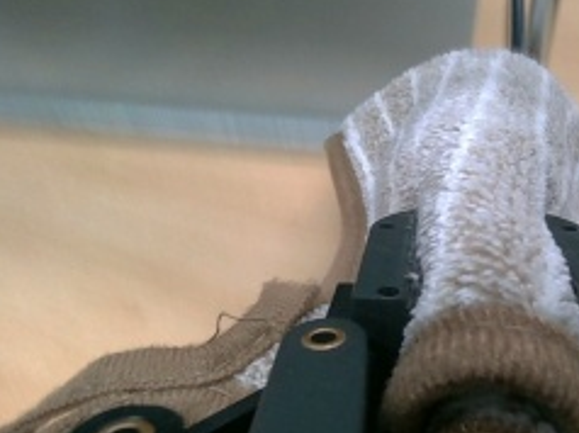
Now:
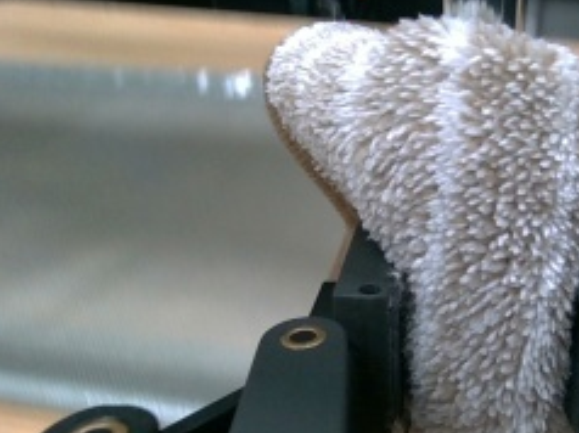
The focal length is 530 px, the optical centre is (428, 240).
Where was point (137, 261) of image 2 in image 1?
[236, 89]
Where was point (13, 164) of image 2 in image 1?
[98, 10]
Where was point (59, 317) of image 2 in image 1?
[181, 126]
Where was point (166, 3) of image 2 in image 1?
out of view
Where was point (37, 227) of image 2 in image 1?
[139, 60]
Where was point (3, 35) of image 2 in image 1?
out of view
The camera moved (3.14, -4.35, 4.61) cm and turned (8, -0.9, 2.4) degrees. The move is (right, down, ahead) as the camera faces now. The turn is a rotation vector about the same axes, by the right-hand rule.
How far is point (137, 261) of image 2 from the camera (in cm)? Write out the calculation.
Same point in image 1: (236, 89)
Lens distortion: small
With the camera's turn undone = (236, 89) rotated by (-8, 0.9, -2.4) degrees = (246, 175)
Shift in x = 246 - 137 = 109 px
Pixels from centre = 246 - 428 = -182 px
Depth = (focal length × move right - pixels from centre × move ahead) / shift = (530 × 3.14 - (-182) × 4.61) / 109 = (1664.2 - (-839.02)) / 109 = 2503.22 / 109 = 23.0 cm
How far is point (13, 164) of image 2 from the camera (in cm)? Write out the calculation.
Same point in image 1: (98, 10)
Lens distortion: small
With the camera's turn undone = (98, 10) rotated by (-8, 0.9, -2.4) degrees = (117, 108)
Shift in x = 117 - 13 = 104 px
Pixels from centre = 117 - 428 = -311 px
Depth = (focal length × move right - pixels from centre × move ahead) / shift = (530 × 3.14 - (-311) × 4.61) / 104 = (1664.2 - (-1433.71)) / 104 = 3097.91 / 104 = 29.8 cm
